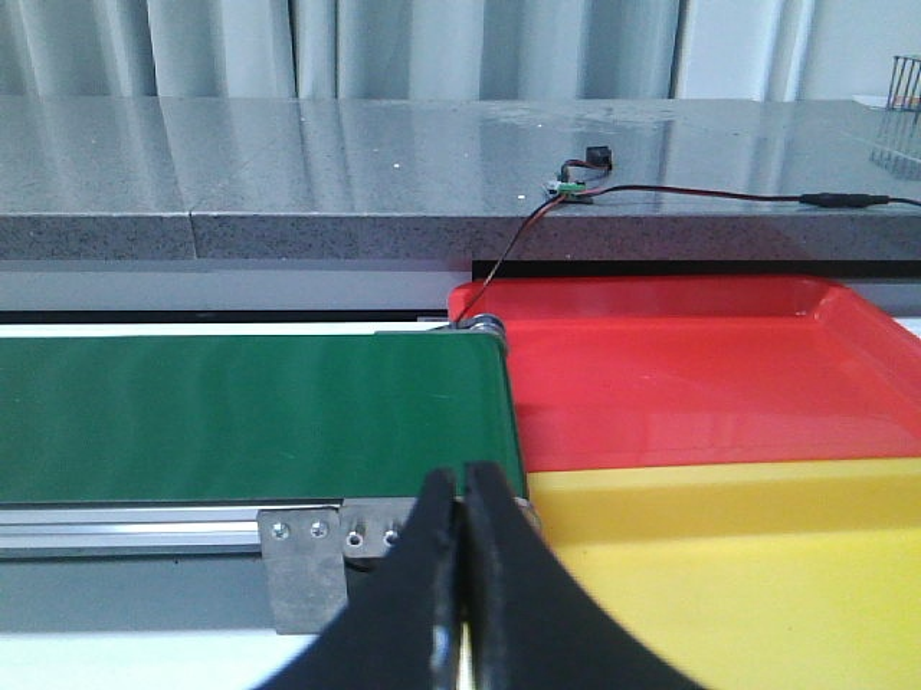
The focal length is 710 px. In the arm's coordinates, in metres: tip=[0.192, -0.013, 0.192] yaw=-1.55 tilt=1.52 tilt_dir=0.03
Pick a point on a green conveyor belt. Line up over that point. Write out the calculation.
Green conveyor belt: at (161, 417)
Going straight down, the gripper lands: below the image
Offset right in the image ≈ -0.150 m
Offset up in the image ≈ 0.201 m
Image right, in the arm's axes = (cos(yaw), sin(yaw)) = (cos(-1.55), sin(-1.55)) = (0.021, -1.000)
Image up, in the arm's axes = (-sin(yaw), cos(yaw)) = (1.000, 0.021)
Move = offset right × image right + offset up × image up = -0.150 × (0.021, -1.000) + 0.201 × (1.000, 0.021) = (0.198, 0.154) m
New position = tip + move = (0.192, -0.013) + (0.198, 0.154) = (0.390, 0.141) m
Distance to move = √(0.198² + 0.154²) = 0.251 m
Lined up already (within 0.02 m)? 0.251 ≥ 0.02, so no
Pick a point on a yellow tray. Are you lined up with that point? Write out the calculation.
Yellow tray: at (769, 575)
Going straight down, the gripper lands: below the image
Offset right in the image ≈ 0.140 m
Offset up in the image ≈ 0.173 m
Image right, in the arm's axes = (cos(yaw), sin(yaw)) = (cos(-1.55), sin(-1.55)) = (0.021, -1.000)
Image up, in the arm's axes = (-sin(yaw), cos(yaw)) = (1.000, 0.021)
Move = offset right × image right + offset up × image up = 0.140 × (0.021, -1.000) + 0.173 × (1.000, 0.021) = (0.176, -0.136) m
New position = tip + move = (0.192, -0.013) + (0.176, -0.136) = (0.368, -0.149) m
Distance to move = √(0.176² + (-0.136)²) = 0.222 m
Lined up (within 0.02 m)? 0.222 ≥ 0.02, so no
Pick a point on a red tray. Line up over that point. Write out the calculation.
Red tray: at (638, 373)
Going straight down, the gripper lands: below the image
Offset right in the image ≈ 0.122 m
Offset up in the image ≈ 0.371 m
Image right, in the arm's axes = (cos(yaw), sin(yaw)) = (cos(-1.55), sin(-1.55)) = (0.021, -1.000)
Image up, in the arm's axes = (-sin(yaw), cos(yaw)) = (1.000, 0.021)
Move = offset right × image right + offset up × image up = 0.122 × (0.021, -1.000) + 0.371 × (1.000, 0.021) = (0.374, -0.114) m
New position = tip + move = (0.192, -0.013) + (0.374, -0.114) = (0.566, -0.127) m
Distance to move = √(0.374² + (-0.114)²) = 0.391 m
Lined up already (within 0.02 m)? 0.391 ≥ 0.02, so no
